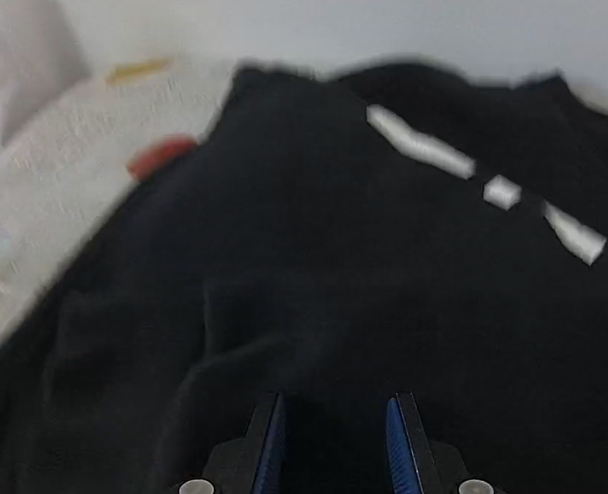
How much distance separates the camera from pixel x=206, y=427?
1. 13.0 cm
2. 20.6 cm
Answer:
1
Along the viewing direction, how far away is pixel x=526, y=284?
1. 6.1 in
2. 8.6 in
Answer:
1
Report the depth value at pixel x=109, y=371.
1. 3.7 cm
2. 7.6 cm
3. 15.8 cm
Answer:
3
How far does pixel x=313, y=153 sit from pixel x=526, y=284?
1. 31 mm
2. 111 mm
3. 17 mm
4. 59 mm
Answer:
2
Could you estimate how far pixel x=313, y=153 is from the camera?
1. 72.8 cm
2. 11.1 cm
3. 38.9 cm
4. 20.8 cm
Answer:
4
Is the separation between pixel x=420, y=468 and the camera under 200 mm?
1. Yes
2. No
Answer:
1
